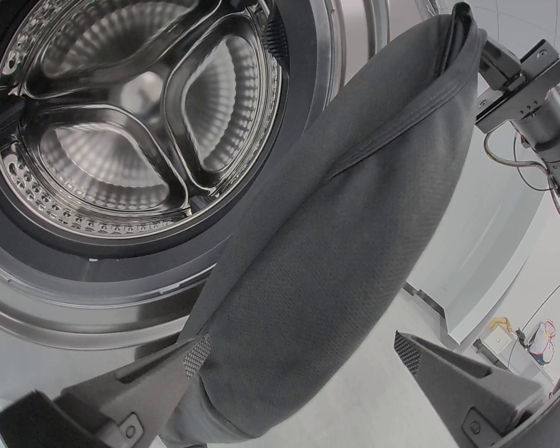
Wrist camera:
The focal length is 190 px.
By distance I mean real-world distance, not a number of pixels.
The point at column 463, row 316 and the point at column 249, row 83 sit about 191.7 centimetres from each other.
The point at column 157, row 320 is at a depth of 17.4 centimetres.
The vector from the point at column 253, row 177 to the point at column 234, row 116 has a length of 28.3 centimetres.
